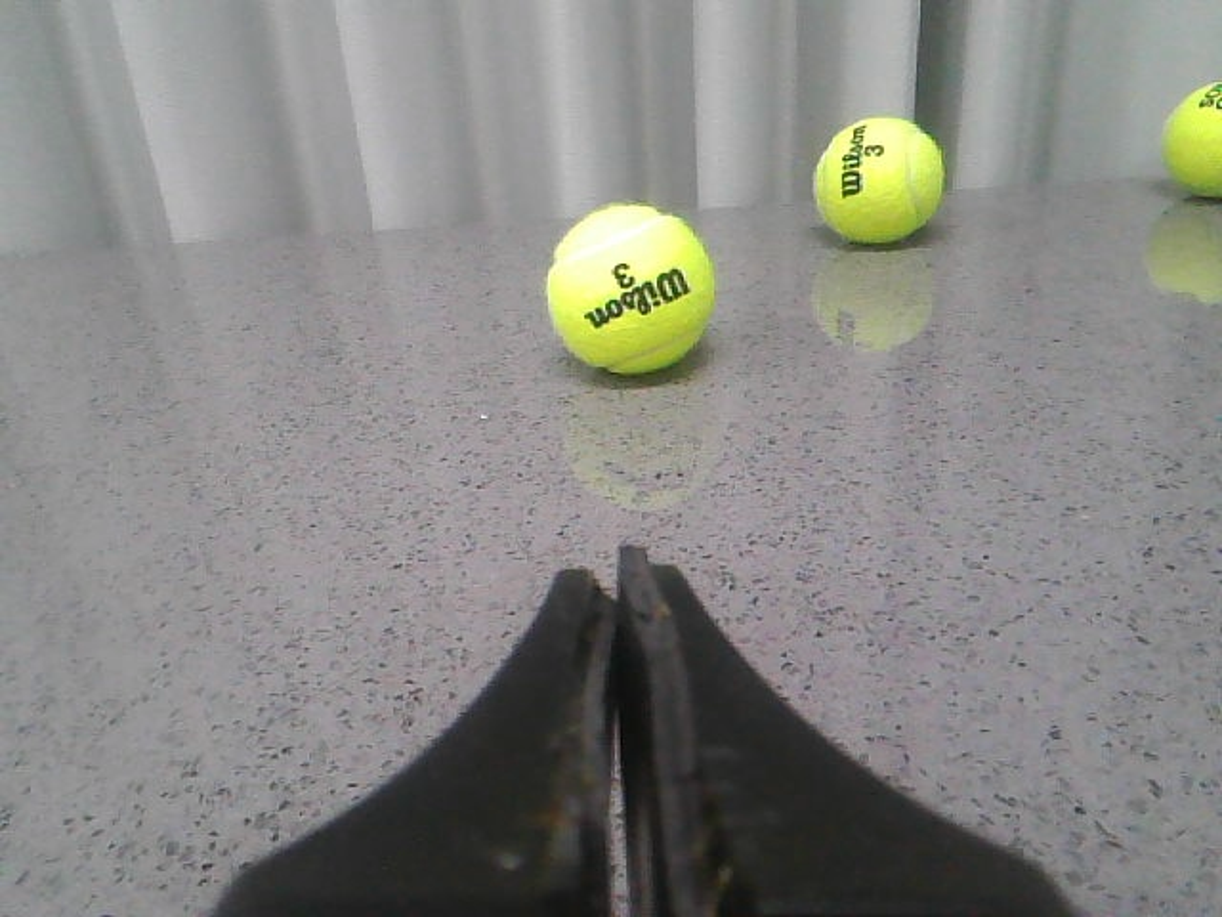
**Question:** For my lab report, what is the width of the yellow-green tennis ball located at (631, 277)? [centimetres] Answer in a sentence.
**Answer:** The real-world width of the yellow-green tennis ball located at (631, 277) is close to 6.4 centimetres.

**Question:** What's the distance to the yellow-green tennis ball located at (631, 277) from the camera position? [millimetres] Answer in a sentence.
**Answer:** The yellow-green tennis ball located at (631, 277) has a depth from the camera of 346 millimetres.

